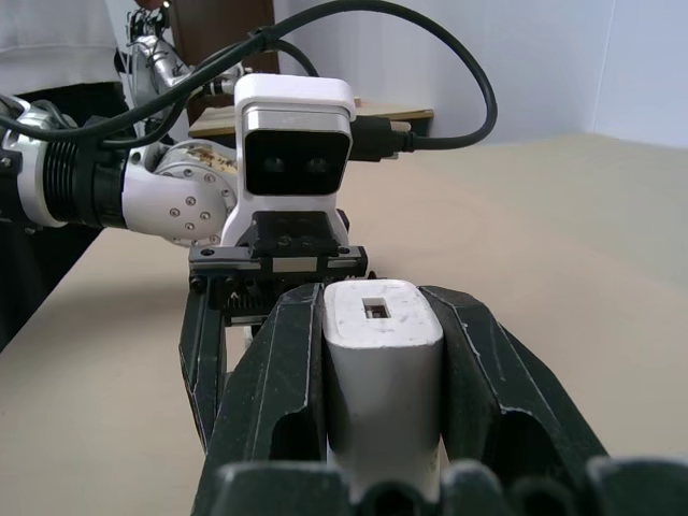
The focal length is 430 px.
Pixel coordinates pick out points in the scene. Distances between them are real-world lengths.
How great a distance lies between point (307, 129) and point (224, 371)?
0.284 ft

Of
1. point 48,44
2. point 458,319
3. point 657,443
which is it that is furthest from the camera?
point 48,44

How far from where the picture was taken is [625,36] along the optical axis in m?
0.67

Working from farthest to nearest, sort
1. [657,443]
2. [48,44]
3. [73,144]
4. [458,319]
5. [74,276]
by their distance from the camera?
[48,44], [74,276], [73,144], [657,443], [458,319]

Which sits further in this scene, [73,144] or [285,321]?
[73,144]

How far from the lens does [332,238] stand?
0.17m

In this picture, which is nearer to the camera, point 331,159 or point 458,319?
point 458,319

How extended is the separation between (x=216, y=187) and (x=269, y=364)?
19.8cm

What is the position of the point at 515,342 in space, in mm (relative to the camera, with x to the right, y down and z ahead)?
(28, 13, 69)

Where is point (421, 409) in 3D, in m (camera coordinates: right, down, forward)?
(0.015, 0.026, 0.075)

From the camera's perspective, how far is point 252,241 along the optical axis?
168 mm

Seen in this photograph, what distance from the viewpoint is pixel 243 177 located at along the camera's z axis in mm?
164

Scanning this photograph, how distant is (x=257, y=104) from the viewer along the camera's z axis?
0.487 ft

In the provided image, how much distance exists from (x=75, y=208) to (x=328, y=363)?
0.22 meters

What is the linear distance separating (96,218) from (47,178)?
0.100 ft

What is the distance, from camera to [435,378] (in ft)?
0.24

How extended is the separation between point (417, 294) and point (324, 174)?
0.09m

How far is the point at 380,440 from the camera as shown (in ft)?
0.25

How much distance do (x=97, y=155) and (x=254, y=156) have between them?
125 mm

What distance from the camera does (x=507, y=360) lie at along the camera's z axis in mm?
65

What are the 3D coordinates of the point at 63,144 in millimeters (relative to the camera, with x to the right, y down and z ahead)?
(-145, -60, 223)

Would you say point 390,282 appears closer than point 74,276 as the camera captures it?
Yes

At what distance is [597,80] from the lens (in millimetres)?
725
